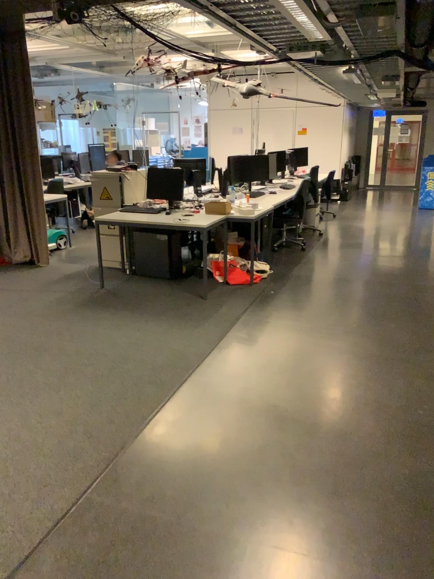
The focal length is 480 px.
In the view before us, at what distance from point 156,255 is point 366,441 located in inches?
122

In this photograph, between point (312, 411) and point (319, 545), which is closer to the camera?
point (319, 545)

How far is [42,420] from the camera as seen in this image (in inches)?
104

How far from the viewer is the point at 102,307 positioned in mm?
4355

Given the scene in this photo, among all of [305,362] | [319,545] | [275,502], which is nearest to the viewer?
[319,545]

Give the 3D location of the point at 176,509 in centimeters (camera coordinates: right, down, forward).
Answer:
(-17, 95, 202)

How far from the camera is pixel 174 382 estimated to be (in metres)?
3.06

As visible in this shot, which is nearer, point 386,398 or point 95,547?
point 95,547

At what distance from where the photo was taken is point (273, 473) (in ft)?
7.32

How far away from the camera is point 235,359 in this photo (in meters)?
3.38

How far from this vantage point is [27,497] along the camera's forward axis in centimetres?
208

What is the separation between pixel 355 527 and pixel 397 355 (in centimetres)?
170

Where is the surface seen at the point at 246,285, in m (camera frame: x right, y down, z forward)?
(0.31, 0.02, 4.94)

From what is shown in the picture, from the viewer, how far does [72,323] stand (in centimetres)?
400

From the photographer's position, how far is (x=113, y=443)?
245cm

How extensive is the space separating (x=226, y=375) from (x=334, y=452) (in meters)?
0.97

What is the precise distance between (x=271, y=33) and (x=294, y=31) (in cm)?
26

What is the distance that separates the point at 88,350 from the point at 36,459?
48.4 inches

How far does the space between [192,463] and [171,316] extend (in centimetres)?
195

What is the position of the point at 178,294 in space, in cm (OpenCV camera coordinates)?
(-36, 11, 469)

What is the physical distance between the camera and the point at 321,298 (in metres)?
4.61

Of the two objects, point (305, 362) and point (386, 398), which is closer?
point (386, 398)

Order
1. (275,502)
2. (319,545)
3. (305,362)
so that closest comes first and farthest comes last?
(319,545) < (275,502) < (305,362)
